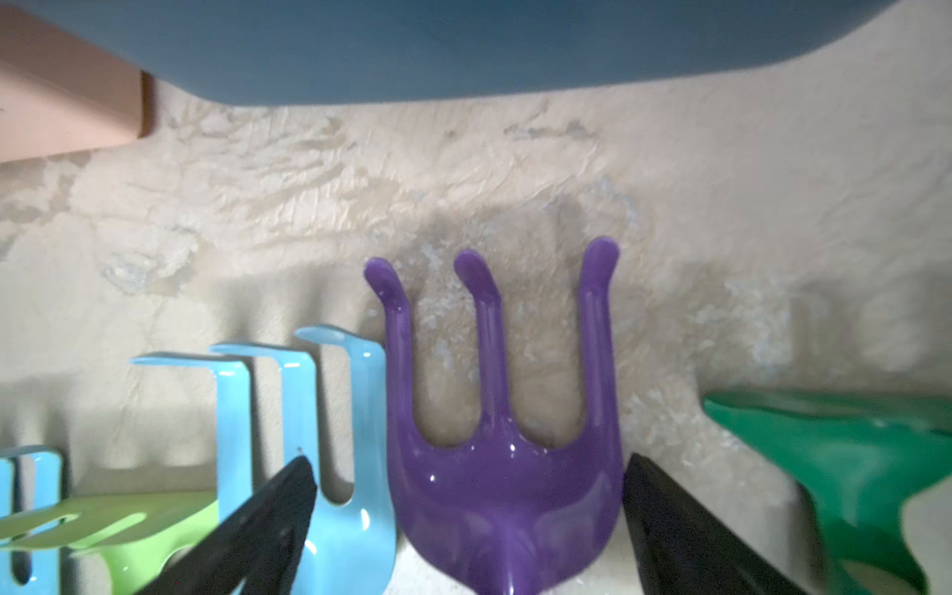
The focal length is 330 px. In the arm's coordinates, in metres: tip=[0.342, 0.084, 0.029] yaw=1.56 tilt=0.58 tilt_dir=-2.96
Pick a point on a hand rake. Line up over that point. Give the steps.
Hand rake: at (502, 495)
Where the gripper would land: (475, 476)
Error right in the picture: about 0.008 m
Error up in the picture: about -0.004 m
Picture right, in the arm's axes = (cos(yaw), sin(yaw)) = (cos(1.56), sin(1.56)) = (0.011, 1.000)
Picture up, in the arm's axes = (-sin(yaw), cos(yaw)) = (-1.000, 0.011)
Move = error right * picture right + error up * picture up = 0.008 * (0.011, 1.000) + (-0.004) * (-1.000, 0.011) = (0.004, 0.008) m
Target = tip + move = (0.342, 0.084) + (0.004, 0.008) = (0.346, 0.092) m
Length of the move = sqrt(0.004^2 + 0.008^2) = 0.009 m
Lined up before the move (within 0.02 m)? 0.009 < 0.02, so yes
